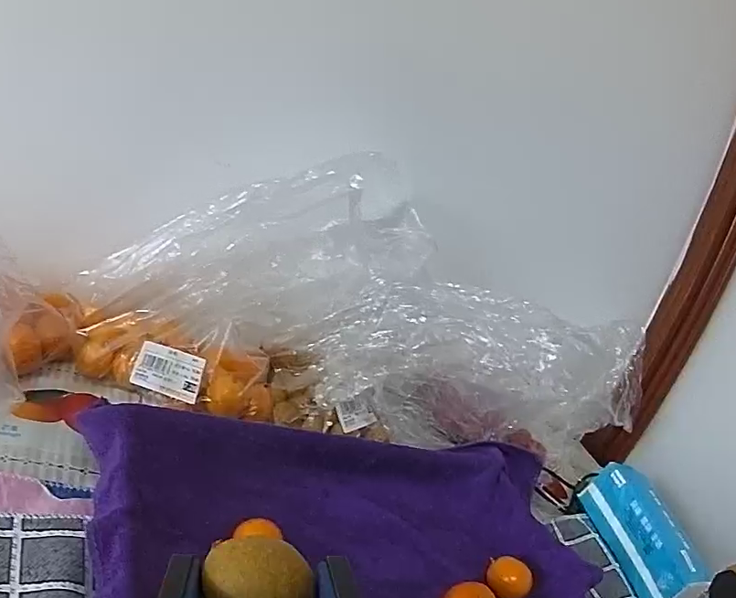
depth of the point at <359, 428>
Measure in meters. Just the number. Answer: 0.463
Which one is more in the foreground, the point at <93, 120> or the point at <563, 436>? Answer: point at <93, 120>
What's the camera's distance to the point at <630, 38> in meters? Just the number. Answer: 0.562
Next, the distance between the point at <328, 272> and the point at <630, 38>. Measure in meters. Just the number. Answer: 0.463
